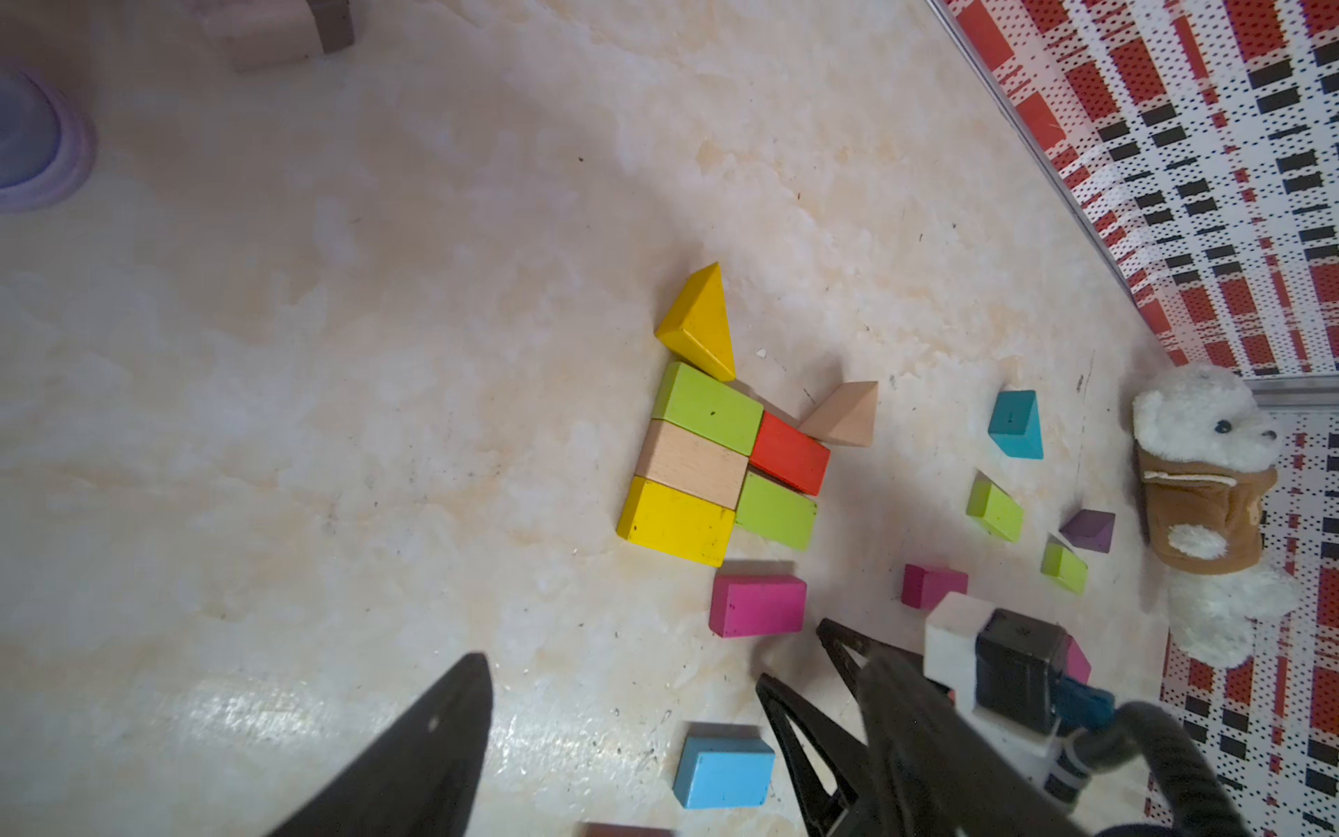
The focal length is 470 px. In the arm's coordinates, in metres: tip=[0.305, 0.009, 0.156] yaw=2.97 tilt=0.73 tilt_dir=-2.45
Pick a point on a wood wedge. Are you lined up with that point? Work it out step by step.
Wood wedge: at (844, 413)
Where the gripper would land, going straight down: (522, 547)
Offset right in the picture: about 0.183 m
Offset up in the picture: about 0.062 m
Picture right, in the arm's axes = (cos(yaw), sin(yaw)) = (cos(2.97), sin(2.97)) = (-0.985, 0.171)
Picture up, in the arm's axes = (-sin(yaw), cos(yaw)) = (-0.171, -0.985)
Move = offset right * picture right + offset up * picture up = 0.183 * (-0.985, 0.171) + 0.062 * (-0.171, -0.985) = (-0.191, -0.030) m
Target = tip + move = (0.305, 0.009) + (-0.191, -0.030) = (0.114, -0.021) m
Length of the move = sqrt((-0.191)^2 + (-0.030)^2) = 0.193 m
Lined up (within 0.02 m)? 0.193 >= 0.02, so no
